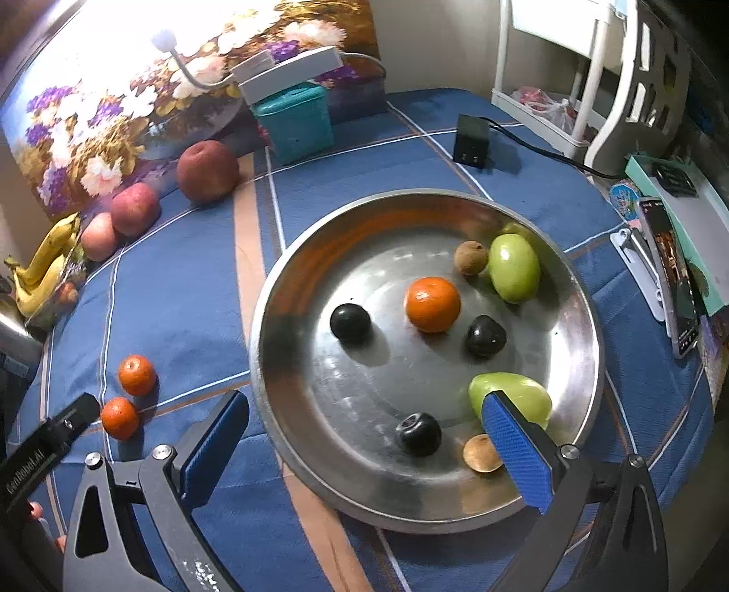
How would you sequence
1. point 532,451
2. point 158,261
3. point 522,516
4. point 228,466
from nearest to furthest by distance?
point 532,451, point 522,516, point 228,466, point 158,261

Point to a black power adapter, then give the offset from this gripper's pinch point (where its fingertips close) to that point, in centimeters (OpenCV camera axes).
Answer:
(472, 141), offset (11.4, -21.8, 11.0)

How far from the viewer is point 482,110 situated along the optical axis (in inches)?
13.42

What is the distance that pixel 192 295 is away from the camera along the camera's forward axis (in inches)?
8.82

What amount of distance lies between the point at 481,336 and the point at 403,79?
472mm

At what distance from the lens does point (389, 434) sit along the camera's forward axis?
6.47 inches

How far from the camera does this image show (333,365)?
0.19 metres

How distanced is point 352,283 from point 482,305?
100mm

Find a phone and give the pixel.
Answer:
(670, 273)

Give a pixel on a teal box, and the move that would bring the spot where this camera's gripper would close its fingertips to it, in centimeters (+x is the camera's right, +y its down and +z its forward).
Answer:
[296,123], offset (-7.6, -24.9, 12.5)

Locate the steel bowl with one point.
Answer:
(292, 283)

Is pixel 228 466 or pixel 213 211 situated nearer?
pixel 228 466

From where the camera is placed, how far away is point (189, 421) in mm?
176

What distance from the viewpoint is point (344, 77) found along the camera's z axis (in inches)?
11.13

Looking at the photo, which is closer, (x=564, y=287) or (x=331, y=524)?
(x=331, y=524)

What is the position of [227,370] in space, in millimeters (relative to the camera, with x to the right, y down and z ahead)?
(-103, 44, 190)

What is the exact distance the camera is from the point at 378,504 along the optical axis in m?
0.12

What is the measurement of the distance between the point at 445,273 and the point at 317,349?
0.372ft

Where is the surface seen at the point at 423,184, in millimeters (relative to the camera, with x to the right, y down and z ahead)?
(61, -131, 258)

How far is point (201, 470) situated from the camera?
0.216ft

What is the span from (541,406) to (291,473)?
6.23 inches
